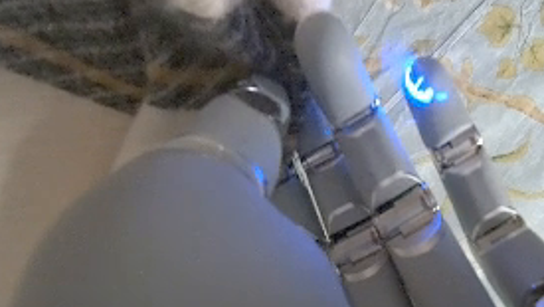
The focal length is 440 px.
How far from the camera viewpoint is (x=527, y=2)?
38.9cm

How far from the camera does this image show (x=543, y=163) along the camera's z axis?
1.302ft

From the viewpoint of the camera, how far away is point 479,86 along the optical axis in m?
0.402

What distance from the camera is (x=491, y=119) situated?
15.83 inches

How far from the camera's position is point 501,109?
0.400m

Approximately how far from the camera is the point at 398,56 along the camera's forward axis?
1.353ft
